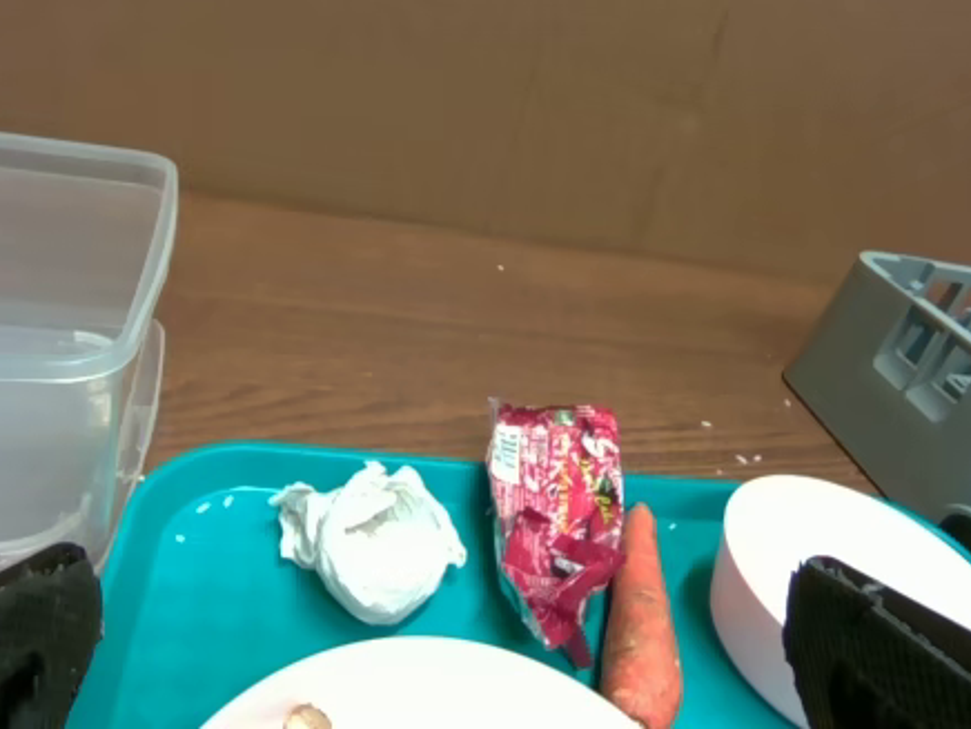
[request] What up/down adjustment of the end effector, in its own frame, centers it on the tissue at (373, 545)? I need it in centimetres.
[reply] down: 12.5 centimetres
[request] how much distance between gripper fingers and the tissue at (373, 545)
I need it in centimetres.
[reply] 19.2 centimetres
